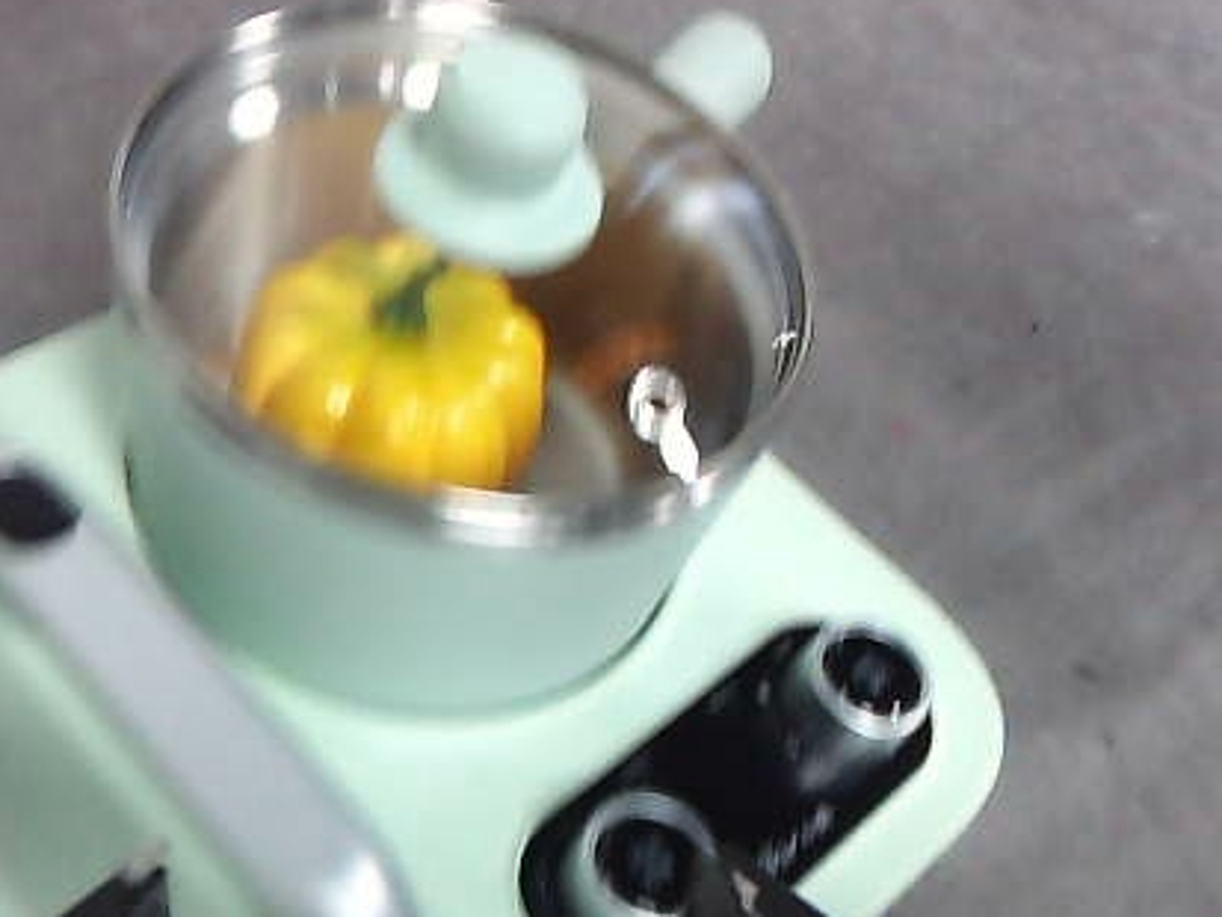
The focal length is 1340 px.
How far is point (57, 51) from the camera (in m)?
0.519
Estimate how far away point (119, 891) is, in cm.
11.2
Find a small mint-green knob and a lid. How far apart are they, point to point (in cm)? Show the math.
Small mint-green knob: pixel (486, 173), depth ≈ 28.2 cm
Lid: pixel (400, 131), depth ≈ 29.8 cm
Difference in the image plane ≈ 2.3 cm
Depth difference = 29.8 - 28.2 = 1.6 cm
Total distance = √(difference in the image plane² + depth difference²) = √(2.3² + 1.6²) = 2.8 cm
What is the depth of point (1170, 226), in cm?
58.7
